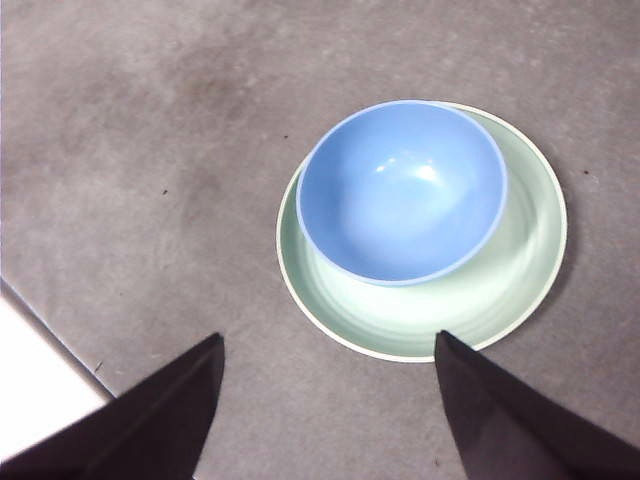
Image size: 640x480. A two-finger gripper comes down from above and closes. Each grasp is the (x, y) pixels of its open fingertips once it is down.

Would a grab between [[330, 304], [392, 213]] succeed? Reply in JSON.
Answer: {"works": true}

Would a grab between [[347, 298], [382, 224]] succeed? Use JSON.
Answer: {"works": true}

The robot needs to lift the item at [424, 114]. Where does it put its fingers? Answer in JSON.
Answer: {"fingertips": [[294, 228], [378, 210]]}

